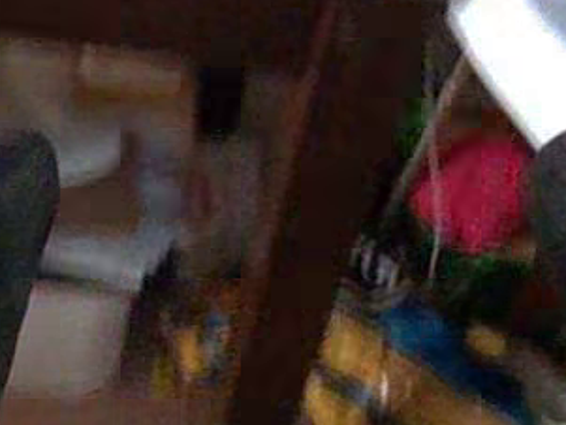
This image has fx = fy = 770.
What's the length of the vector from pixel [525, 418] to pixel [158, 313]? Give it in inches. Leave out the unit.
18.3
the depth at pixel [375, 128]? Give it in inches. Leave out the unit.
19.4
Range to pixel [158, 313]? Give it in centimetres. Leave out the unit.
101.3
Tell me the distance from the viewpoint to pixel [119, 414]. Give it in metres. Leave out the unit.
0.916
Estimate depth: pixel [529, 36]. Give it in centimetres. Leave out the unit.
36.8
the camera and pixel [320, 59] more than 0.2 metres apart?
yes
